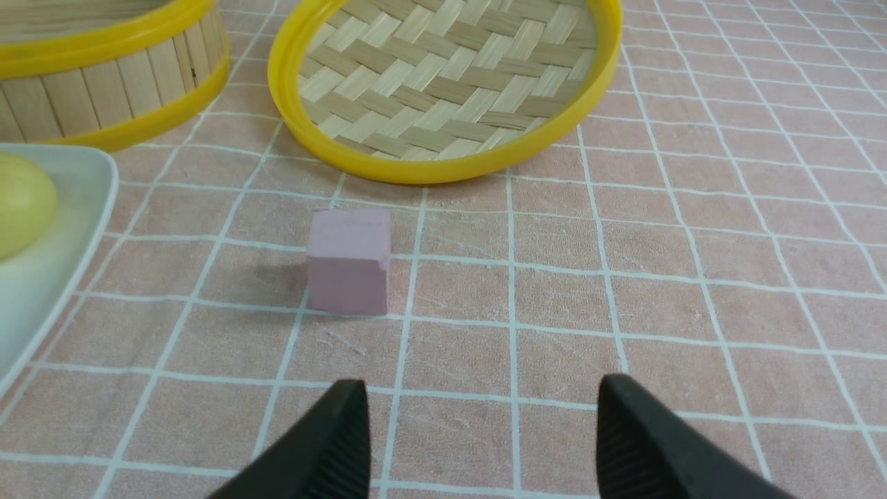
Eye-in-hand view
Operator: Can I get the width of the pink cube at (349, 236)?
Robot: Width-wise, the pink cube at (349, 236) comes in at 3.5 centimeters.
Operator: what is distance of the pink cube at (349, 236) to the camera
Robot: From where the picture was taken, the pink cube at (349, 236) is about 27.2 centimeters away.
